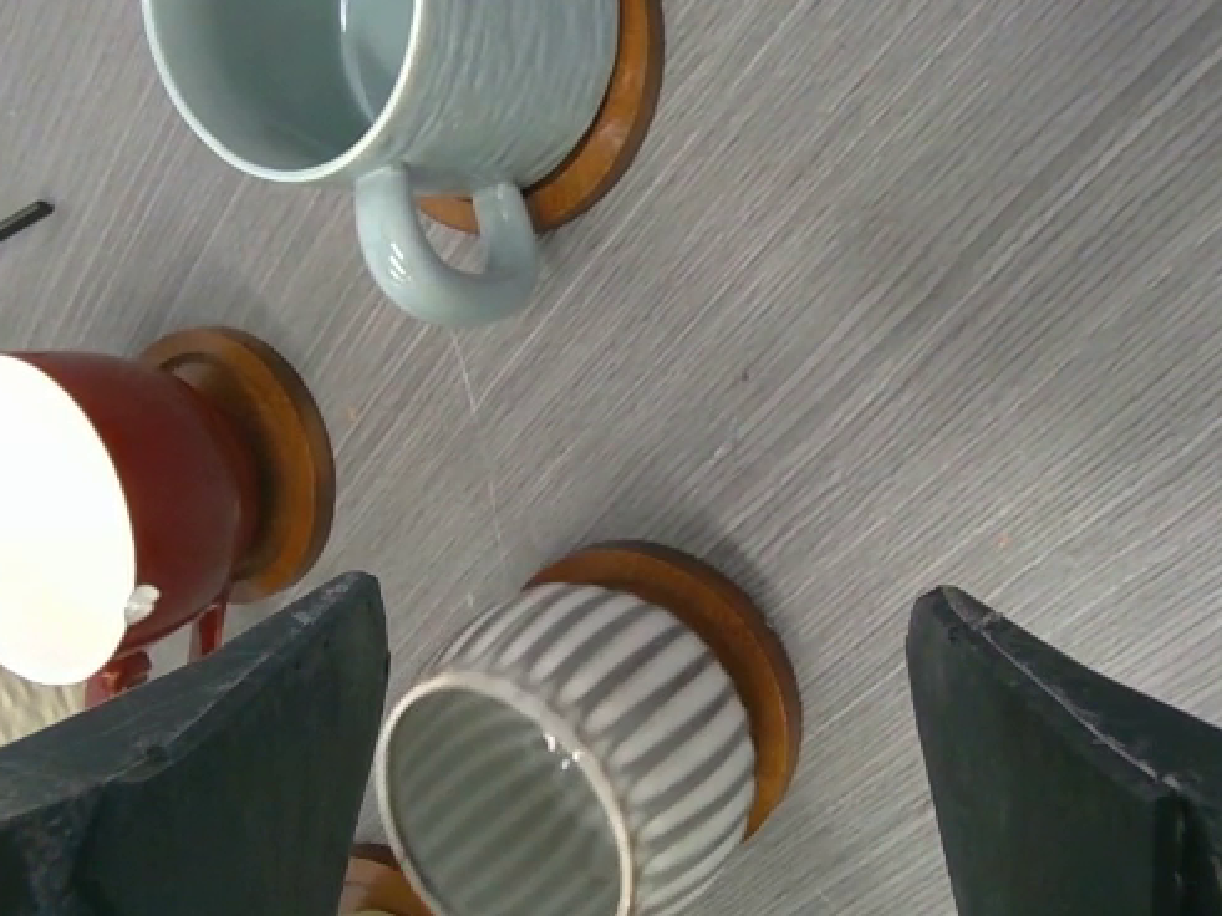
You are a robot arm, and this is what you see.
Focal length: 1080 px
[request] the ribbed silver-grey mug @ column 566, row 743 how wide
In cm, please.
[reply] 10.9 cm
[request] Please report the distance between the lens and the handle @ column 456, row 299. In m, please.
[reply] 0.278 m
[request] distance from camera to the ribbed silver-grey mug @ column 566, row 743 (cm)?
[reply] 26.8 cm
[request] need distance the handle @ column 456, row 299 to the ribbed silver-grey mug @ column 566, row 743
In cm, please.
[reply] 11.6 cm
